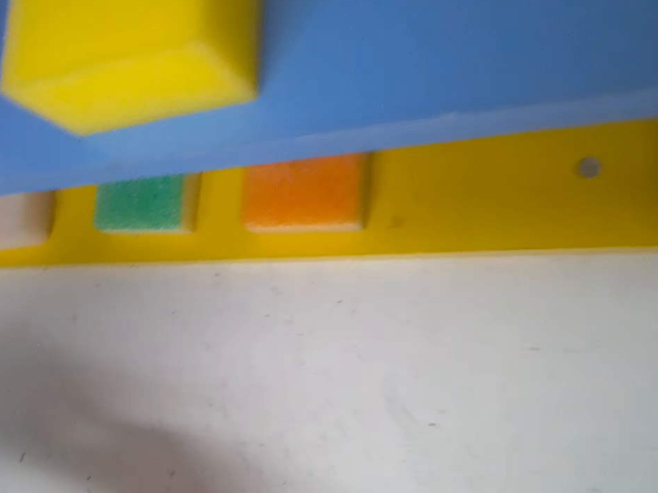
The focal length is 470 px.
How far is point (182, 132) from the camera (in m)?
0.14
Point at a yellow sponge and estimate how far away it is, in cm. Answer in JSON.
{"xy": [134, 15], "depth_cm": 11.7}
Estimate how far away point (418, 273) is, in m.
0.26
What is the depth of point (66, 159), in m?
0.16
